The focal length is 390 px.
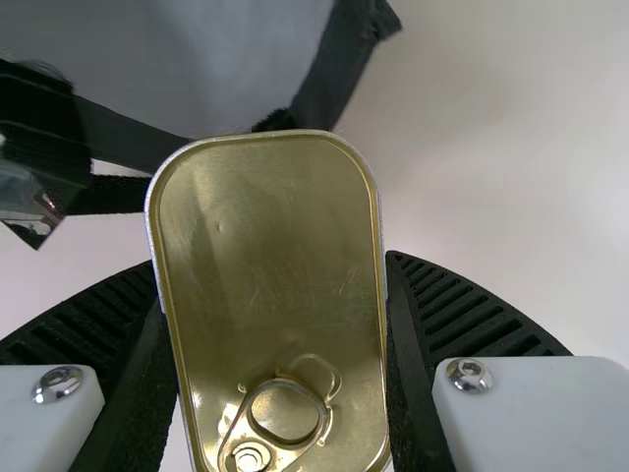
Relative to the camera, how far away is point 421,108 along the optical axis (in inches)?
10.45

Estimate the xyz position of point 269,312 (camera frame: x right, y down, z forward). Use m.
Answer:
(-0.011, 0.019, 0.094)

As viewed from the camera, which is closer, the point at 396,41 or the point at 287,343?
the point at 287,343

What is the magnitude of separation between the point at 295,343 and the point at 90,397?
4.6cm

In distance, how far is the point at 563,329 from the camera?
10.09 inches

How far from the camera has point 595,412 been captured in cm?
5.5

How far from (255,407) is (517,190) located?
0.238 meters

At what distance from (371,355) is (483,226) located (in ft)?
0.639

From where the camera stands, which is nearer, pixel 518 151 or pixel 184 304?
pixel 184 304

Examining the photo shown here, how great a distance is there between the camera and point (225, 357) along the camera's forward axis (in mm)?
94

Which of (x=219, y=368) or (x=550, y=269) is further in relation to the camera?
(x=550, y=269)

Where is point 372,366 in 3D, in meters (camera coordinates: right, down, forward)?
(0.015, 0.033, 0.097)

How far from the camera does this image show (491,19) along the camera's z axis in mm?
269

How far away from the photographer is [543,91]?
26.6cm

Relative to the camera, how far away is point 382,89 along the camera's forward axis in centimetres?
26.6

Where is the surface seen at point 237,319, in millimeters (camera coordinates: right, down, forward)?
(-19, 20, 94)

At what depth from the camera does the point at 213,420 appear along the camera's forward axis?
0.311 feet

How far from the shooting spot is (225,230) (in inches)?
3.60

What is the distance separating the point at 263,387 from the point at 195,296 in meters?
0.028

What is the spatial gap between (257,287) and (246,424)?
0.034m

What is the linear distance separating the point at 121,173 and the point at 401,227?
194mm
